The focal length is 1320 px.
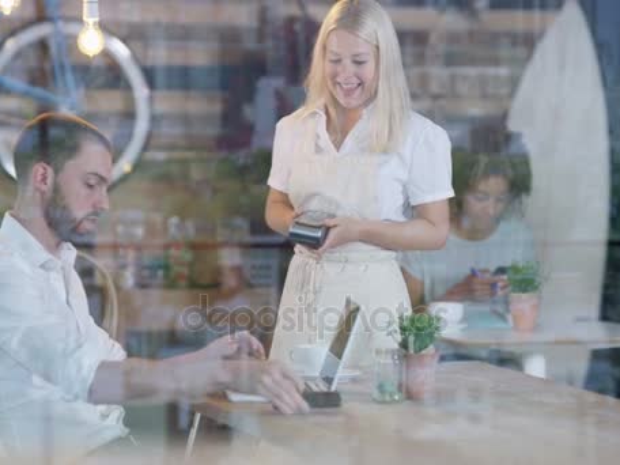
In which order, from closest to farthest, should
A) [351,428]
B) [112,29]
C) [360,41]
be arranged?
[351,428]
[360,41]
[112,29]

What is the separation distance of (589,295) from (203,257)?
5.40ft

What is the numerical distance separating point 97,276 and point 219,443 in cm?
138

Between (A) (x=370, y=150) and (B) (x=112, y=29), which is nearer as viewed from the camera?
(A) (x=370, y=150)

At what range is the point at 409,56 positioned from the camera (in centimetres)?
514

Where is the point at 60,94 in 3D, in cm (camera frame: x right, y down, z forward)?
(-84, -47, 448)

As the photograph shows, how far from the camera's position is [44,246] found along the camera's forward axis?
2782 millimetres

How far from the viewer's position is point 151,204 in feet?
15.2

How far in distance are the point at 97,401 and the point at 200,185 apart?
206cm

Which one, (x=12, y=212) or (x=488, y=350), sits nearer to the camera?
(x=12, y=212)

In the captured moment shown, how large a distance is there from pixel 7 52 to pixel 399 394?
234 centimetres

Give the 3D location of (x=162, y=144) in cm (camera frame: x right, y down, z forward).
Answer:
(-53, -31, 471)

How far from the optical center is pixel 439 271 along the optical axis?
16.2ft

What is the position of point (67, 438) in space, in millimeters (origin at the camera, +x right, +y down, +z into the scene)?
(-520, 442, 2838)

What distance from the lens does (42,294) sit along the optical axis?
108 inches

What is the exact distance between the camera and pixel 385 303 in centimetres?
365

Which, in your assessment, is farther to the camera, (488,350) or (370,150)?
(488,350)

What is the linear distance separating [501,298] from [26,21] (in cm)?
196

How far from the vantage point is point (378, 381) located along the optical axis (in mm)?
2724

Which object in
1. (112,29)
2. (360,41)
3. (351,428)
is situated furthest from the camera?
(112,29)

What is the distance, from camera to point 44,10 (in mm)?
4406

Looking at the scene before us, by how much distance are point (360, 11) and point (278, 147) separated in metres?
0.60

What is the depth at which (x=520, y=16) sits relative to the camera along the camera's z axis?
5.31m
